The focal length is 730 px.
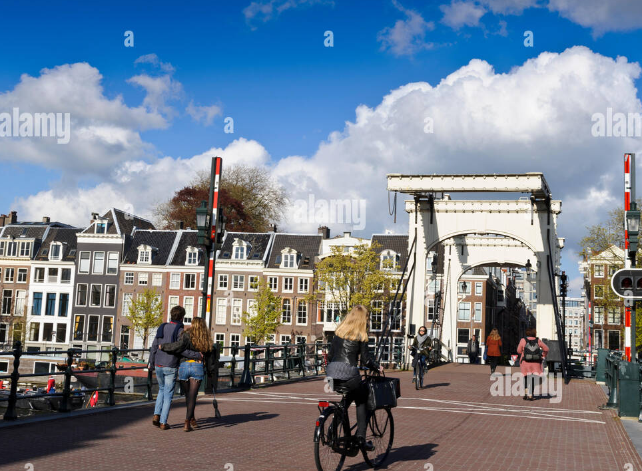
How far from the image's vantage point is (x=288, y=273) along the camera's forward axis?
5685cm

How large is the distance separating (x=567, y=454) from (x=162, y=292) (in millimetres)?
51172

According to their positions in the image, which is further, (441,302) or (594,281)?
(594,281)

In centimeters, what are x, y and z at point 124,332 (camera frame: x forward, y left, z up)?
(5767, 1548, -768)

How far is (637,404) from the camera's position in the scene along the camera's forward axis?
1291cm

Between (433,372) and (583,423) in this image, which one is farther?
(433,372)

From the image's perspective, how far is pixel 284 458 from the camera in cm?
816

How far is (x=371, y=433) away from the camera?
792 centimetres

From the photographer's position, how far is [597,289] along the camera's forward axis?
44020 mm

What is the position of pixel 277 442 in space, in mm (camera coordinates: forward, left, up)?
(9384, 561, -2659)

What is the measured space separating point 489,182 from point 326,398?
41.5 feet

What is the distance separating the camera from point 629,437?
1071cm

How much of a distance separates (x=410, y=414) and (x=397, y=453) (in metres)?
4.37

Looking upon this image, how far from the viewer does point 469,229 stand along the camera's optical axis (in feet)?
90.7

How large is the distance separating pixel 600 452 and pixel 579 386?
43.2 feet

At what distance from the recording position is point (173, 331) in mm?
10456

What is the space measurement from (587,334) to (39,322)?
4694cm

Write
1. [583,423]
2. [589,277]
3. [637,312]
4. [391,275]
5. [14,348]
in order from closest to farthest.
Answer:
1. [14,348]
2. [583,423]
3. [637,312]
4. [391,275]
5. [589,277]

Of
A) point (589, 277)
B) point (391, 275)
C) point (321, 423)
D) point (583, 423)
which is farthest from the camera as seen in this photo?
point (589, 277)

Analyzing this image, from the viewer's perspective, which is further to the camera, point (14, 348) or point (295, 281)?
point (295, 281)

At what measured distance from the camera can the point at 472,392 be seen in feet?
59.5

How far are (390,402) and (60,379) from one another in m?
36.4

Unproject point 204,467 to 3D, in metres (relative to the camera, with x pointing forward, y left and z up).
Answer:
(7.48, 1.19, -2.38)
